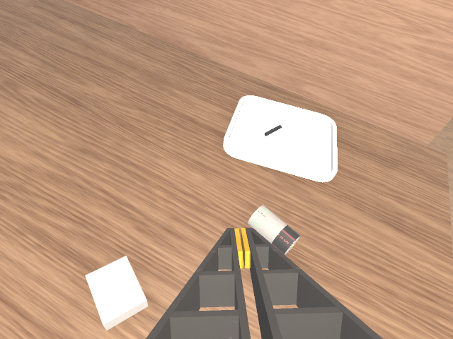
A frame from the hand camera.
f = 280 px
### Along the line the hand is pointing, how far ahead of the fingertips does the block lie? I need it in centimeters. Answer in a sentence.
That'd be 12.1 centimetres.

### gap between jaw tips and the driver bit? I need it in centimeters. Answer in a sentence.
Distance is 39.9 centimetres.

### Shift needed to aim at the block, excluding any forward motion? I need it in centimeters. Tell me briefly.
About 11.4 centimetres left and 12.3 centimetres down.

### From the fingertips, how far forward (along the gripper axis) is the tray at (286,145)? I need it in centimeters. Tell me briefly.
Still 36.8 centimetres.

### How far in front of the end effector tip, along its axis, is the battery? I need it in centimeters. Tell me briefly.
19.3 centimetres.

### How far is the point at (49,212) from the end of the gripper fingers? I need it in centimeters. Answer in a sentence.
That's about 31.6 centimetres.

